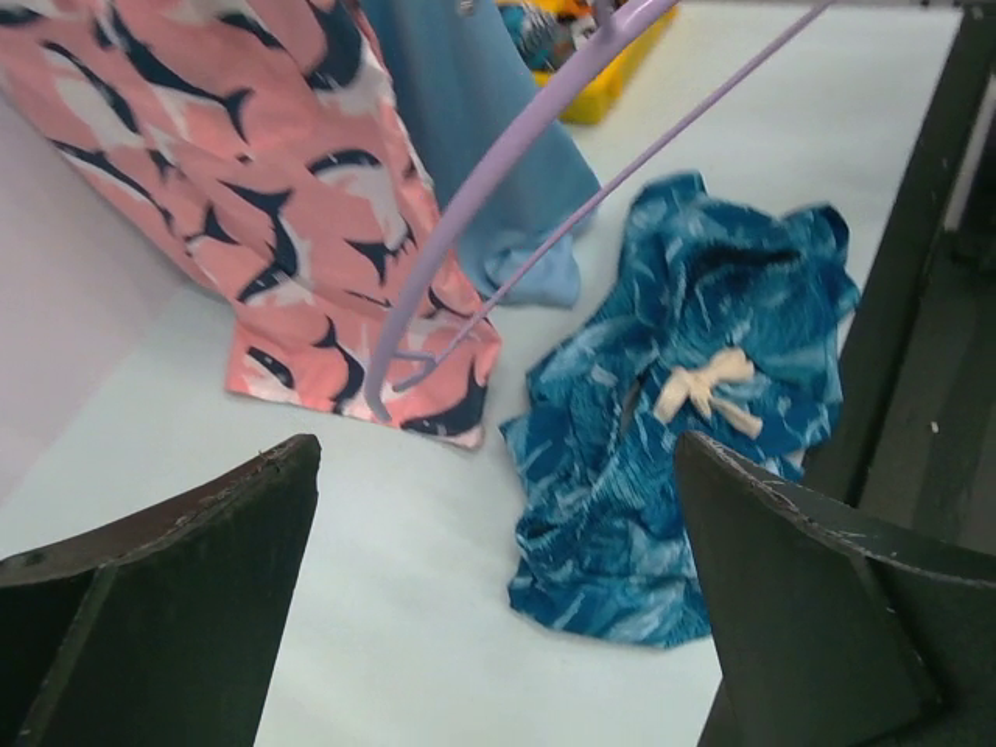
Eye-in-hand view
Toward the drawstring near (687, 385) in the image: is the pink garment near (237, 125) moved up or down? Down
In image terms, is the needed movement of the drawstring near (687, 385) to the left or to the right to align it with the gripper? Left
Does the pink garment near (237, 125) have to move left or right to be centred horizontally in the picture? Right
